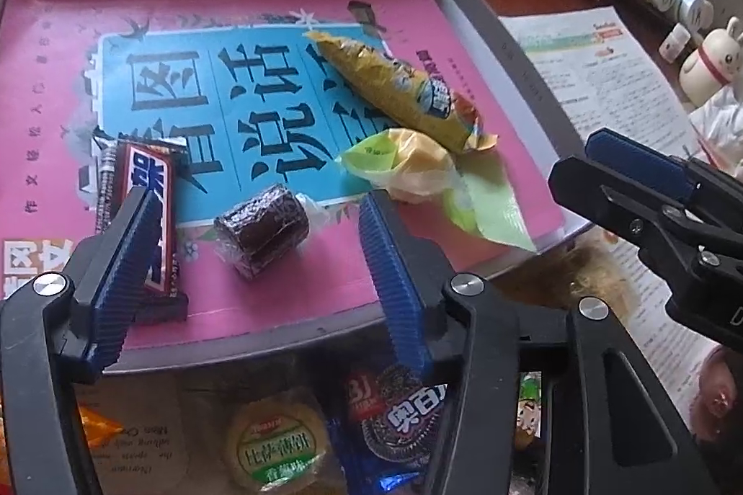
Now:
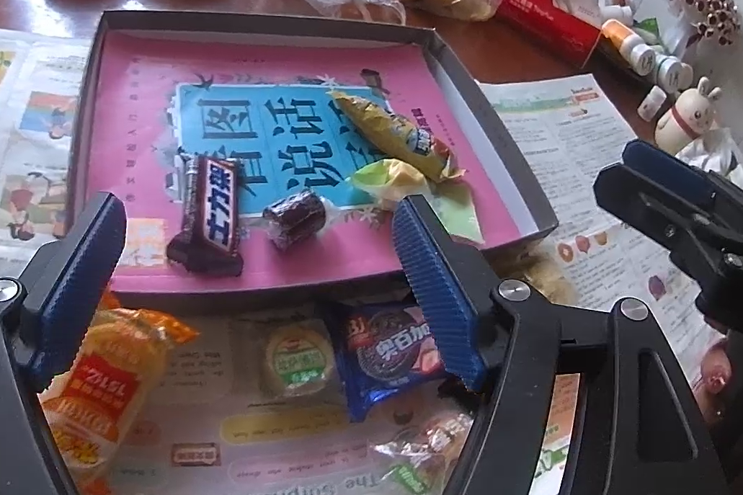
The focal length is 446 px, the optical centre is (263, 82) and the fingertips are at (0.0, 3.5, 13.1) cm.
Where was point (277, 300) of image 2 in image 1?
[242, 356]
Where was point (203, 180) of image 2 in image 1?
[123, 180]
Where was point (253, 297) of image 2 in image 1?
[205, 353]
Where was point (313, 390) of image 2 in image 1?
[299, 487]
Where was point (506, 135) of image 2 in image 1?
[539, 81]
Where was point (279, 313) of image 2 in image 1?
[248, 376]
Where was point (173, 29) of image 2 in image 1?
out of view
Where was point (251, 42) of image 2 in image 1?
out of view
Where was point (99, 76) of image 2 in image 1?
out of view
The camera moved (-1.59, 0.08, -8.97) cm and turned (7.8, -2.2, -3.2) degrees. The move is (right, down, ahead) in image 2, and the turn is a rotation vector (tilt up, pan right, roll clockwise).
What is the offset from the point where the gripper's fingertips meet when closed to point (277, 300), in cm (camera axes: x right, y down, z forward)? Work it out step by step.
Match in image 1: (242, 356)
Lens distortion: too large to triangulate
Depth by eye: about 19.9 cm
Right of the camera: about 0.7 cm
Down from the camera: about 10.6 cm
Offset = (right, down, depth) - fingertips = (0.7, 10.6, 19.9) - (0.0, 3.5, 13.1) = (0.7, 7.1, 6.8) cm
Between the fingers? no
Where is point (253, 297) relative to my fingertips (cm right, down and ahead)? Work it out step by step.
Match in image 1: (205, 353)
Lens distortion: too large to triangulate
Depth by eye: about 19.3 cm
Right of the camera: about -0.5 cm
Down from the camera: about 10.1 cm
Offset = (right, down, depth) - fingertips = (-0.5, 10.1, 19.3) - (0.0, 3.5, 13.1) = (-0.5, 6.6, 6.2) cm
Between the fingers? no
